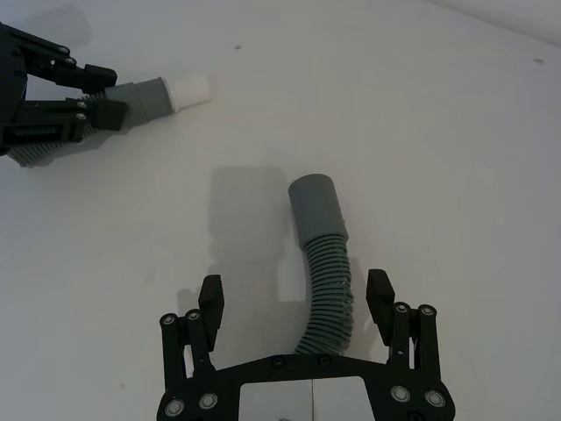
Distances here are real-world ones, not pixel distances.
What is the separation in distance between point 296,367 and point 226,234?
109 millimetres

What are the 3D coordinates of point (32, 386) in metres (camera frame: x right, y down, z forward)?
(-0.125, 0.090, 0.175)

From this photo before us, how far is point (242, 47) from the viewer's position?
254 millimetres

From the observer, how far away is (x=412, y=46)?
26.5cm

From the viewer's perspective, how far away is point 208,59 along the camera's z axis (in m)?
0.249

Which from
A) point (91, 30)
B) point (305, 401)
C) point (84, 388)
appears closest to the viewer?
point (305, 401)

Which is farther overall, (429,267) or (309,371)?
(429,267)

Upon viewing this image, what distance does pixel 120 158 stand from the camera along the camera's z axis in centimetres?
21.9

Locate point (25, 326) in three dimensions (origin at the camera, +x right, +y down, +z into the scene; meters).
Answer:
(-0.136, 0.062, 0.184)

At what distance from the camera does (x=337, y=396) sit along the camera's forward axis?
3.85 inches

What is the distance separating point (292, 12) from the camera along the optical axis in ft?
0.883

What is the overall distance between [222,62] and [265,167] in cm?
8.9

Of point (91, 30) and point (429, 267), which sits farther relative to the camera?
point (91, 30)

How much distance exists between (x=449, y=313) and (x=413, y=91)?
0.155 m

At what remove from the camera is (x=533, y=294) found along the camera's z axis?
0.668 feet

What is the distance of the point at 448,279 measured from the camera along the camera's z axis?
20.4 cm

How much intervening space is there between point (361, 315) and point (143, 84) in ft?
0.625

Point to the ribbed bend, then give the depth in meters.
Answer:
(329, 294), 0.171 meters
